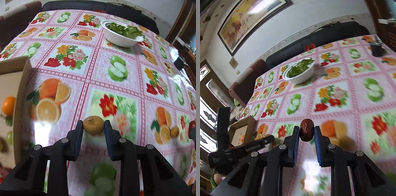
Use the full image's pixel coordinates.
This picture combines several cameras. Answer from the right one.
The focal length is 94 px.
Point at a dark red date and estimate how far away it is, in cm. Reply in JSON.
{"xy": [307, 130], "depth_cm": 10.8}
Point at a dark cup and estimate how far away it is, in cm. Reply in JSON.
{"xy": [376, 48], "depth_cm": 24.0}
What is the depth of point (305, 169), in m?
0.156
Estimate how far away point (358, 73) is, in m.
0.259
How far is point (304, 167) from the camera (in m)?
0.162
